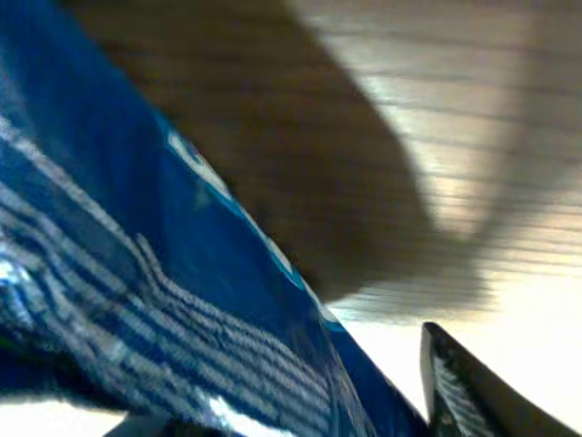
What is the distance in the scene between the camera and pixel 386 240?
3.32 inches

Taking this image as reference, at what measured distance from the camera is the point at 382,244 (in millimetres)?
85

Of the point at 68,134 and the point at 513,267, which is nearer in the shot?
the point at 68,134

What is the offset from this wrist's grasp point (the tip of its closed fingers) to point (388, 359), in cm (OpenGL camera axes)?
(2.6, -1.2, -3.3)

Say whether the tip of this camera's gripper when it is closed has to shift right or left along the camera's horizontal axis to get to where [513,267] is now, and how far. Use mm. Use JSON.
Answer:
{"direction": "right", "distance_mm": 45}

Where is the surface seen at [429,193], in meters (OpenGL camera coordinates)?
(0.026, 0.005, -0.073)

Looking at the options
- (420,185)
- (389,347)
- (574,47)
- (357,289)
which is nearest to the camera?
(574,47)

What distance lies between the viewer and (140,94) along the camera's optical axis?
63 millimetres

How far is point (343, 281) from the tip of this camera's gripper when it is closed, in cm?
2.0

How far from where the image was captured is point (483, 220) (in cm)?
7.7

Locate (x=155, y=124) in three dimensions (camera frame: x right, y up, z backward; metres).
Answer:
(-0.022, 0.015, -0.065)

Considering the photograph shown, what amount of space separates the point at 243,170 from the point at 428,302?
0.200ft

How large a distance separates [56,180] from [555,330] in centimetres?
12.4

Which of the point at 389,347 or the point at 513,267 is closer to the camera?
the point at 513,267

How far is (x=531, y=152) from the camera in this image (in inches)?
2.51

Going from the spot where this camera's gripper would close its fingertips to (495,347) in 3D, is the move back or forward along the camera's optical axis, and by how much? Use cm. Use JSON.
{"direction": "forward", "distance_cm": 2.1}

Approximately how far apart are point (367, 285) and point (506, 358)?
0.202 ft

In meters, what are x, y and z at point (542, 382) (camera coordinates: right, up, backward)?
(0.089, -0.058, -0.133)

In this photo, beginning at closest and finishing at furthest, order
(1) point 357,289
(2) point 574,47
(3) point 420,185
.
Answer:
1. (2) point 574,47
2. (3) point 420,185
3. (1) point 357,289

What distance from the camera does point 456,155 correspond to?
66 millimetres

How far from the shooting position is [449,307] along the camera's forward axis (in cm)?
10.1

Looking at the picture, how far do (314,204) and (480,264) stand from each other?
4.2 cm

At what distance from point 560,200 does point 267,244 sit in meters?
0.057

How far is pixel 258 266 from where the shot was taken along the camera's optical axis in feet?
0.235

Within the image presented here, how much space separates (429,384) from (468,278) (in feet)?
0.100

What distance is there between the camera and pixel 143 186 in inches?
2.43
